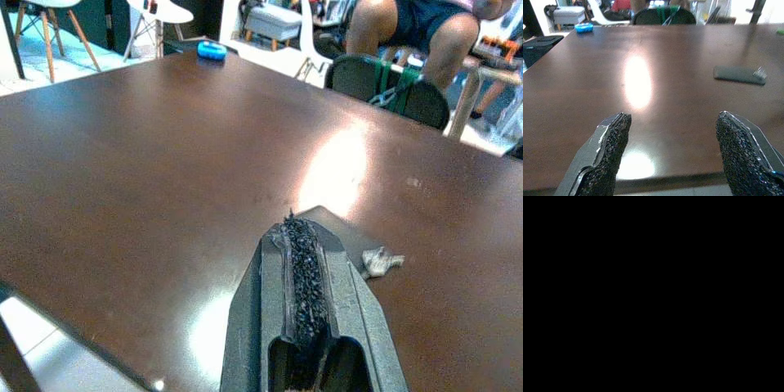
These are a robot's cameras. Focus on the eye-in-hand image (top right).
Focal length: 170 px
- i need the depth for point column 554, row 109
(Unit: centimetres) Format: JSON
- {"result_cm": 28.4}
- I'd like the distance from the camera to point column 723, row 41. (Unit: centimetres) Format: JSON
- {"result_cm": 58.8}
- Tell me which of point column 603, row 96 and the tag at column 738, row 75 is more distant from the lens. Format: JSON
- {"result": "tag at column 738, row 75"}
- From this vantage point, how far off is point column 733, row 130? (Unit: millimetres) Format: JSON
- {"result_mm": 87}
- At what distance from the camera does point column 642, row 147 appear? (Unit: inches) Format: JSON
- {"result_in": 8.7}
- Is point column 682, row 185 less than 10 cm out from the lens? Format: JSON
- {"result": false}
